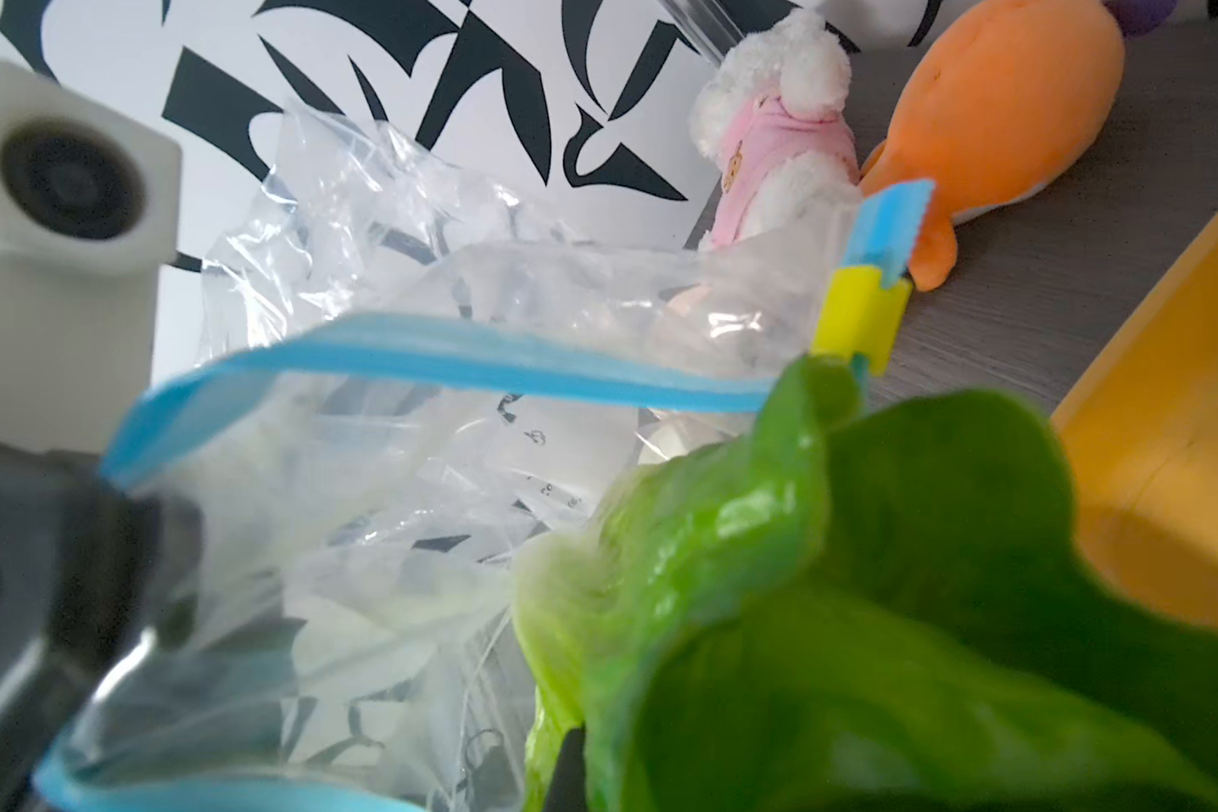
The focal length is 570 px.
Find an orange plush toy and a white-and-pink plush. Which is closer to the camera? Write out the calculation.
Orange plush toy: pixel (1014, 83), depth ≈ 29.9 cm
White-and-pink plush: pixel (765, 119), depth ≈ 44.2 cm
Depths: 29.9 < 44.2
Answer: orange plush toy
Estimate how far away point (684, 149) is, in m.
0.681
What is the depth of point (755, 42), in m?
0.484
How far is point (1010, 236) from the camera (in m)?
0.367
